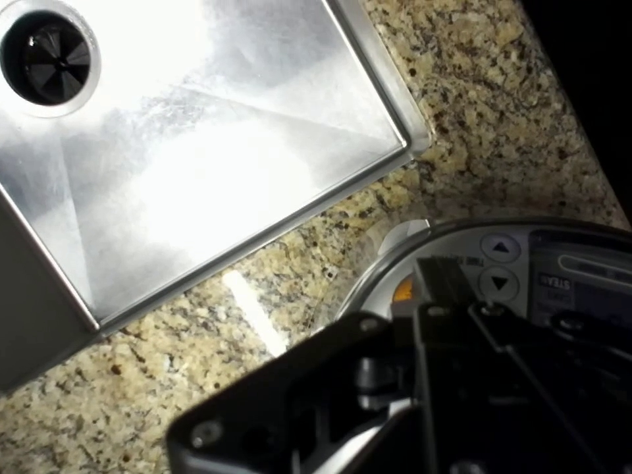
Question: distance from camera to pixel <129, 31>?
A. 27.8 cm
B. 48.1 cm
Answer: B.

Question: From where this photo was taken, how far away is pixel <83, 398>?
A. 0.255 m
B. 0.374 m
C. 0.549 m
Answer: B.

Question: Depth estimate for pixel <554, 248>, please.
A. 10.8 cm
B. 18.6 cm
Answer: B.

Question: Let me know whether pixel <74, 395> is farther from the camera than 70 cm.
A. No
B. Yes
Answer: A.

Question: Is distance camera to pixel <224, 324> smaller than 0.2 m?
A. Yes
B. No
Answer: B.

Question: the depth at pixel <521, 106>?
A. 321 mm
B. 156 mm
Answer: A.

